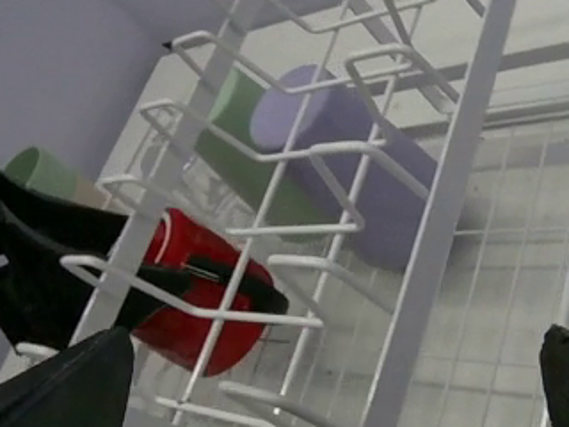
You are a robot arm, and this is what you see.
the surface at x=559, y=205 or the surface at x=22, y=426 farther away ... The surface at x=559, y=205.
the surface at x=93, y=120 or the surface at x=351, y=123 farther away ... The surface at x=93, y=120.
the surface at x=132, y=294 or the surface at x=109, y=386 farther away ... The surface at x=132, y=294.
depth reading for the surface at x=32, y=322 ... 36.6 centimetres.
measured distance the surface at x=32, y=322 to the surface at x=22, y=426 ... 28.4 centimetres.
d(the surface at x=132, y=294, the surface at x=351, y=123) ... 15.5 centimetres.
